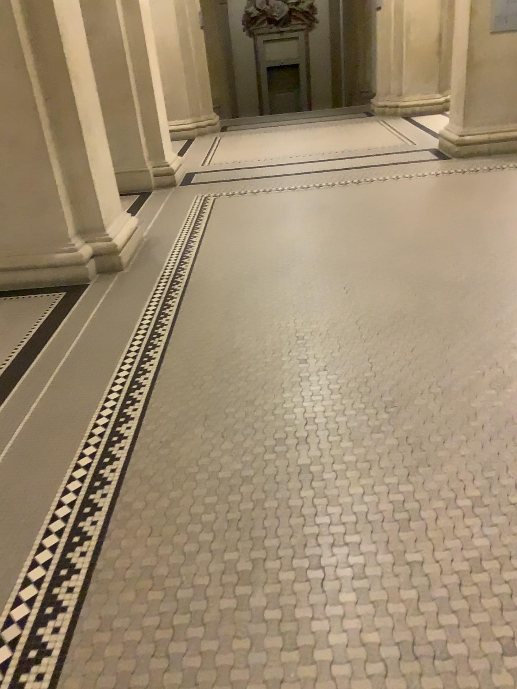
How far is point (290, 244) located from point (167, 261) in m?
0.89

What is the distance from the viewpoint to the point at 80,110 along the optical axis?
374 cm

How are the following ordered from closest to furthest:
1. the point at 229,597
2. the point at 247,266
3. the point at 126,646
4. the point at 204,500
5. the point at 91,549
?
1. the point at 126,646
2. the point at 229,597
3. the point at 91,549
4. the point at 204,500
5. the point at 247,266

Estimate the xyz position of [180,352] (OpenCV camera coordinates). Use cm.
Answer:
(-38, 8, 280)

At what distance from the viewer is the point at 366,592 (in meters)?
1.51

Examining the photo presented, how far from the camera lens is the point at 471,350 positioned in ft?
8.32

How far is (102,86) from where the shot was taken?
4.46 m

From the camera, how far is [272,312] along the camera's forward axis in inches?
122

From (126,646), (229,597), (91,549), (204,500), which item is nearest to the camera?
(126,646)

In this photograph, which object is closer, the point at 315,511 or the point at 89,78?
the point at 315,511

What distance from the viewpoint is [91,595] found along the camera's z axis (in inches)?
62.2

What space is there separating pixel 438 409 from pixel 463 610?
879 millimetres

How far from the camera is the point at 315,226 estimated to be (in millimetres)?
4477

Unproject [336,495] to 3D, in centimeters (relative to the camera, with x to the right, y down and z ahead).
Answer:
(26, 51, 183)

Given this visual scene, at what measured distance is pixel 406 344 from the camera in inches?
104

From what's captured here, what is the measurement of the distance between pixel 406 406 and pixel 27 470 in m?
1.45

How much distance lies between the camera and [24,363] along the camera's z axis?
9.39ft

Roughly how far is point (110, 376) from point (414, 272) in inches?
75.2

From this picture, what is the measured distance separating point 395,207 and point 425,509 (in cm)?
338

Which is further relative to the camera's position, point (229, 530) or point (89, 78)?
point (89, 78)

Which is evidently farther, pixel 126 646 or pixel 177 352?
pixel 177 352

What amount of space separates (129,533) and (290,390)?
0.91m

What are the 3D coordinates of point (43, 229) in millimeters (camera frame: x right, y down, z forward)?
(-1413, -714, 3758)
